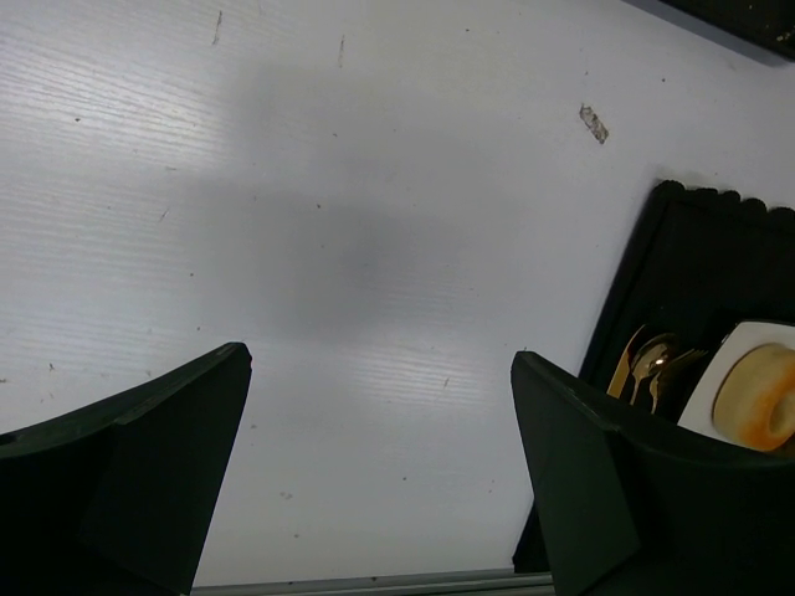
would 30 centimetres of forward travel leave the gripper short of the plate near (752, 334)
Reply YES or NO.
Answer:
NO
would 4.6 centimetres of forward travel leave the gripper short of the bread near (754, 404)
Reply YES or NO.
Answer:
YES
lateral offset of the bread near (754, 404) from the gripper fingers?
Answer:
Just about 11.9 inches right.
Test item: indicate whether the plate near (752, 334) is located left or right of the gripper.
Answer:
The answer is right.
